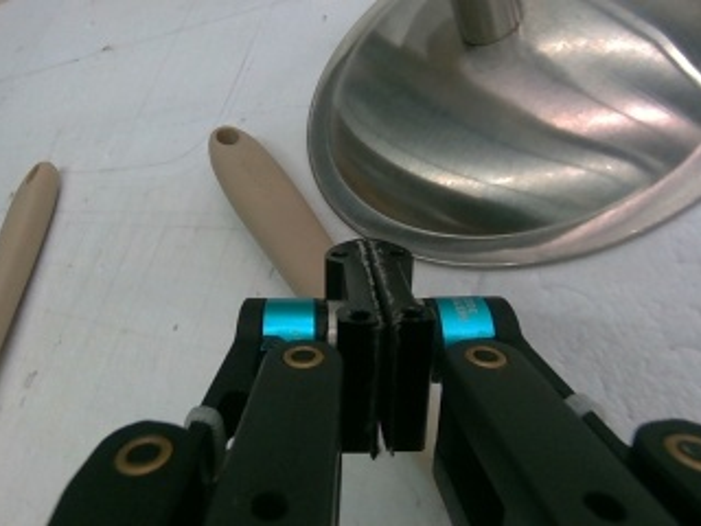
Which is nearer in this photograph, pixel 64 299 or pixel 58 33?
pixel 64 299

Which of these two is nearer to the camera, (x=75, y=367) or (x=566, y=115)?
(x=566, y=115)

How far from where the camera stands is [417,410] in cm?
7.8

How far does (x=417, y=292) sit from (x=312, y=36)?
139mm

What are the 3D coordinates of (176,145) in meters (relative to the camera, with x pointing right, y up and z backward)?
(-0.085, 0.057, -0.226)

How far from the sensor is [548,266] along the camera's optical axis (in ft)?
0.422

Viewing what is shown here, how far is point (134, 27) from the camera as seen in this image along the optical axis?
30.8 centimetres

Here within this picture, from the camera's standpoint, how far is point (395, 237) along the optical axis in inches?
5.93

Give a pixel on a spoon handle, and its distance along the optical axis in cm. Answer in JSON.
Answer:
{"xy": [272, 209], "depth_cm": 16.6}

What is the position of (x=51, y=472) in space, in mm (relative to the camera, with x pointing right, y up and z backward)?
(-114, -80, -173)

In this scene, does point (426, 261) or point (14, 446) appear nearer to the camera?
point (426, 261)

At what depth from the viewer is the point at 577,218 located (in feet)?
0.405

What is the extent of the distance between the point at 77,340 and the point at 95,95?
175 millimetres

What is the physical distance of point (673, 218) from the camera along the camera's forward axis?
0.121 meters

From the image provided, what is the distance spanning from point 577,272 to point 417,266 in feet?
0.140

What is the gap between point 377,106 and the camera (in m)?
0.167

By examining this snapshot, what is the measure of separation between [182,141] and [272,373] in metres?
0.191

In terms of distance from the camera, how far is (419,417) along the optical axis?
78mm
